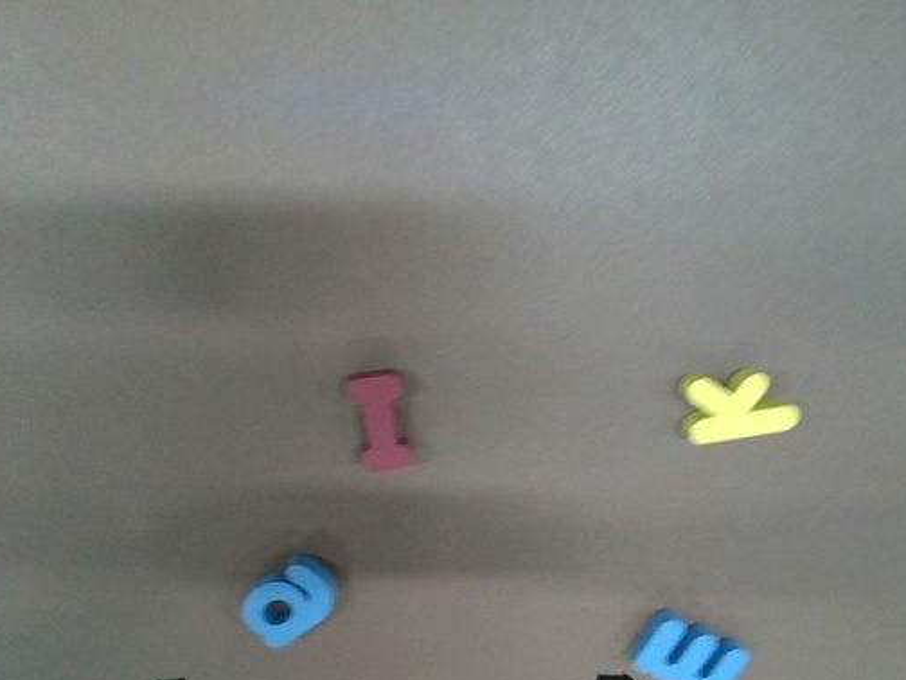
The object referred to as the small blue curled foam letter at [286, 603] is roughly 3.5 centimetres long.
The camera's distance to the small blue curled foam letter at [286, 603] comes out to 24.5 centimetres.
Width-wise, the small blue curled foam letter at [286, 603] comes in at 2.3 centimetres.
